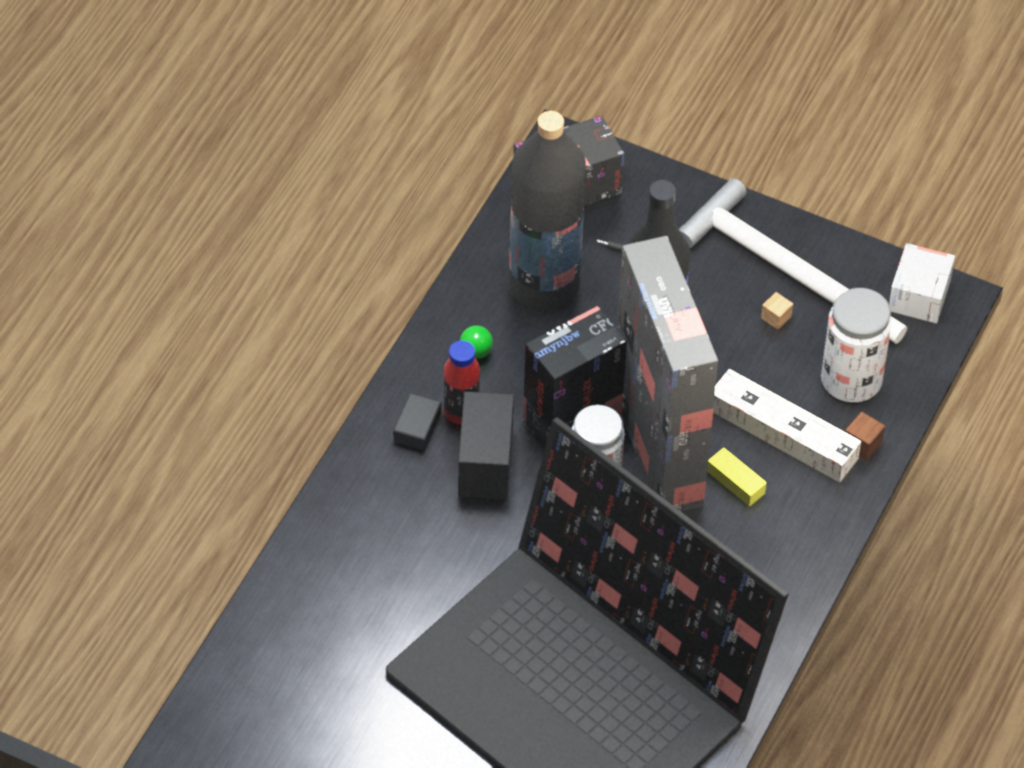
[INFO] the jar @ (x=856, y=345) depth estimate: 471 centimetres
[INFO] the box @ (x=485, y=445) observed depth: 467 centimetres
[INFO] straight-line distance point (x=789, y=303) to the jar @ (x=856, y=345): 18 centimetres
[INFO] Euclidean distance the box @ (x=485, y=445) to the cube @ (x=776, y=310): 43 centimetres
[INFO] lens-to-cube @ (x=776, y=310) distance: 486 centimetres
[INFO] point (x=440, y=646) depth (from camera): 458 centimetres
